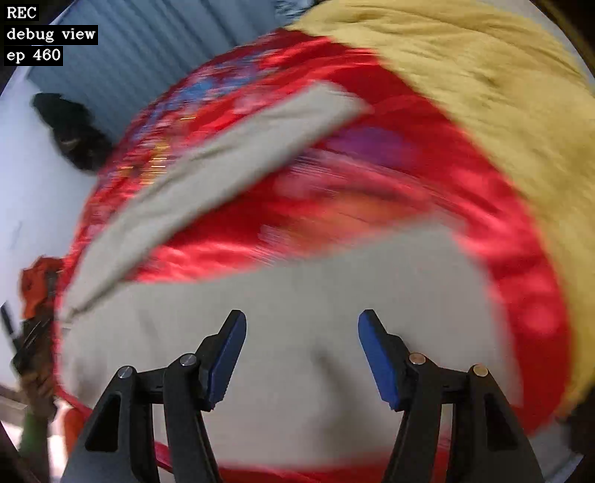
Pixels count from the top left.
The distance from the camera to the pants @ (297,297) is 20.2 cm.
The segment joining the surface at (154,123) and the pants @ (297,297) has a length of 107.6 cm.
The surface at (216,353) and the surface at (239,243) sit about 18.9 cm from each other.
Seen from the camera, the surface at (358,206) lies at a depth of 21.7 cm.
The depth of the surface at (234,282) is 23.9 cm.
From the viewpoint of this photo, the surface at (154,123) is 76.4 cm away.
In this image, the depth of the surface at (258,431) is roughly 15.9 cm.
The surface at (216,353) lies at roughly 8.1 cm from the camera.
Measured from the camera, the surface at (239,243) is 25.9 cm away.
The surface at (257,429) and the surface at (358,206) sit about 23.2 cm from each other.
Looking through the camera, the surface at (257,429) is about 16.0 cm away.
